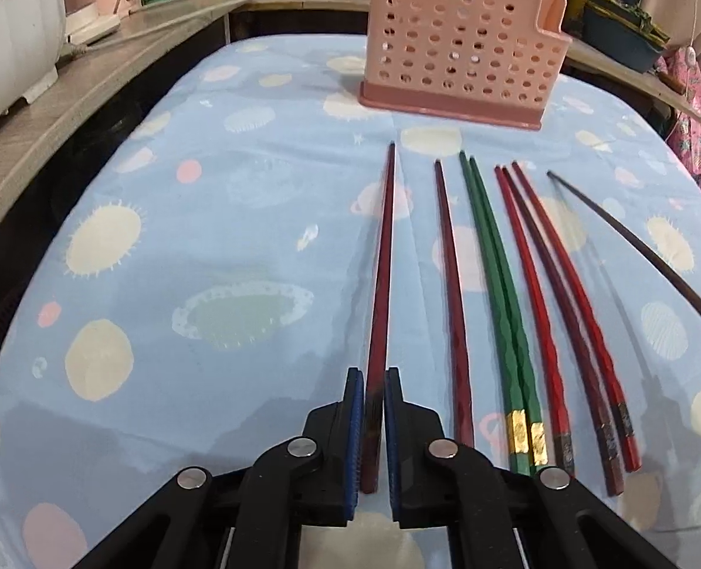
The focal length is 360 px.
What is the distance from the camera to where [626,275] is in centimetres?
20.3

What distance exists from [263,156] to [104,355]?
177 millimetres

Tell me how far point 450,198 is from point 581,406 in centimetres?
15.6

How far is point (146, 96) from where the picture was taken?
45.1 centimetres

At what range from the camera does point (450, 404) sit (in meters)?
0.156

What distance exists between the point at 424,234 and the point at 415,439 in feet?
0.496

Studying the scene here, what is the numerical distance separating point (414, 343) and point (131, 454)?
0.492 feet

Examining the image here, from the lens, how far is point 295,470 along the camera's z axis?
0.230 ft

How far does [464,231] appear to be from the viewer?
21.7 centimetres

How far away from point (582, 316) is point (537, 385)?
0.060m

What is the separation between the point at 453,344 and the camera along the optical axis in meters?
0.171

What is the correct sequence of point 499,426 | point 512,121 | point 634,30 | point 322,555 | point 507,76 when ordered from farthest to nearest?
point 634,30, point 512,121, point 507,76, point 499,426, point 322,555

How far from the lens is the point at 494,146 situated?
0.906 feet

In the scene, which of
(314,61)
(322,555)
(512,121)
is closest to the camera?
(322,555)

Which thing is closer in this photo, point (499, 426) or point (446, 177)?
point (499, 426)

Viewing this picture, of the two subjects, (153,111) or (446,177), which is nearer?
(446,177)

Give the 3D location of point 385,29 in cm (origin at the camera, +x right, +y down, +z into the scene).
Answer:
(2.6, -21.2, 24.5)

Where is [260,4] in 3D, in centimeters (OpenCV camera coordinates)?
(-17.2, -49.9, 48.9)

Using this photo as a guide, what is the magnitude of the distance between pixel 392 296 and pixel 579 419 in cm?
12.1

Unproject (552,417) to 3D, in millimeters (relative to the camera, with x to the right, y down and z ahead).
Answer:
(98, 66, 148)

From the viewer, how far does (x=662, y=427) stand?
0.140m

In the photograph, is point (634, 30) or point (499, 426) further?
point (634, 30)

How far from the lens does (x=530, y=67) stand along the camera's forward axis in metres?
0.253
